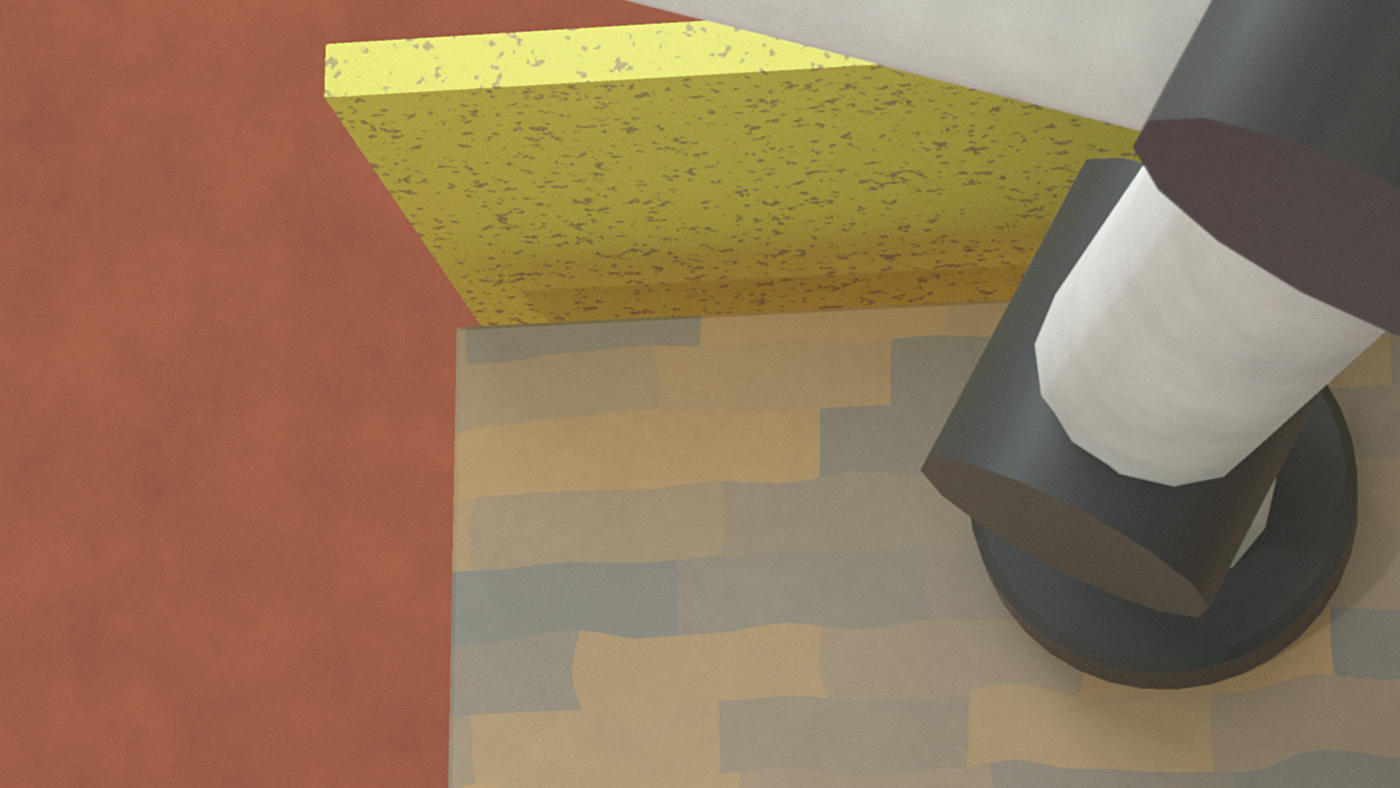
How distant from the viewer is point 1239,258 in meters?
1.06

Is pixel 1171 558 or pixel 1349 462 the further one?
pixel 1349 462

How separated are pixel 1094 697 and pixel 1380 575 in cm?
11.4

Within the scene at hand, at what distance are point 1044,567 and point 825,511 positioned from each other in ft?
0.32

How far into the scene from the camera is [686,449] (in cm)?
157.9

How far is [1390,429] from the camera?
1.54m

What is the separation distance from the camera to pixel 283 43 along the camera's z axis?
2.46 metres

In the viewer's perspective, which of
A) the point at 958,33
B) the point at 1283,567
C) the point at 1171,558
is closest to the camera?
the point at 958,33

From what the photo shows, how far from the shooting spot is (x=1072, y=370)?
4.246 feet

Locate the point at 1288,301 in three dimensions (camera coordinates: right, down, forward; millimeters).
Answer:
(152, -24, 1071)

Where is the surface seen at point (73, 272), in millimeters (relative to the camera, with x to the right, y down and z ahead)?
(-370, -72, 2444)

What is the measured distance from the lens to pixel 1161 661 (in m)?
1.49

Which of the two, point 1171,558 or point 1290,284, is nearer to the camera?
point 1290,284

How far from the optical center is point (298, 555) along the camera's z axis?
2369 mm

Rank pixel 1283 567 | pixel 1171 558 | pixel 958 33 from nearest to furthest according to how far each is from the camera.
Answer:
1. pixel 958 33
2. pixel 1171 558
3. pixel 1283 567

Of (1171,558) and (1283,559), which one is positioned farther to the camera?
(1283,559)

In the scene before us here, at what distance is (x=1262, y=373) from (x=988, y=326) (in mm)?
418

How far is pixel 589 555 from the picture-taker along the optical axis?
1.57 meters

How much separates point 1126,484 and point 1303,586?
0.17m

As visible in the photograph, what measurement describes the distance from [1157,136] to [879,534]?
627 millimetres

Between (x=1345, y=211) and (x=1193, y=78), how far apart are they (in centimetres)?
4.5

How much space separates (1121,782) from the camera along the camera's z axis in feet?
4.97

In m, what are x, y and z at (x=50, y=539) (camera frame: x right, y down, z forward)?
(-0.376, 0.084, 2.397)
